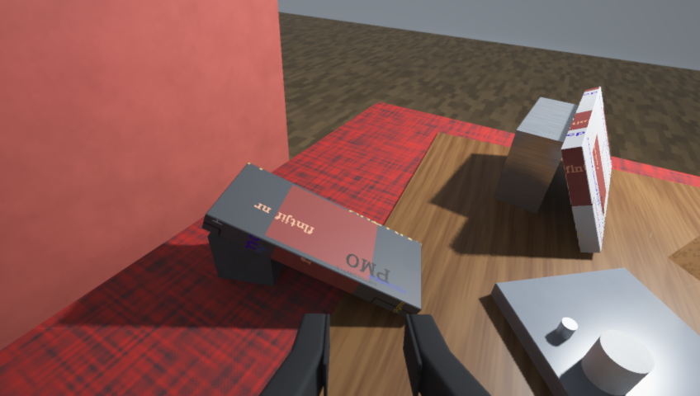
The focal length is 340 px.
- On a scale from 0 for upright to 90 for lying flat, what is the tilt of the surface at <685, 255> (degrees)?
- 42°.
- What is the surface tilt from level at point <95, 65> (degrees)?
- 90°.
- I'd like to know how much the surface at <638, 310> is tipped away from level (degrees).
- 0°.
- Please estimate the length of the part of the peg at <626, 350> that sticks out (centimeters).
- 2.2 centimetres.
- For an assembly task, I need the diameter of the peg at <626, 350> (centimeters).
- 2.3 centimetres.
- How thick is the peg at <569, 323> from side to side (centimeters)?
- 0.8 centimetres.
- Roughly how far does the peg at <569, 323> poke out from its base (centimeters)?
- 1.0 centimetres.
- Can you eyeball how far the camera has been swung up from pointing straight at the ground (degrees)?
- 54°.
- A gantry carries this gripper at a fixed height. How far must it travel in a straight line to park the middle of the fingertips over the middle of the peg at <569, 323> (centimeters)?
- 12.6 centimetres.
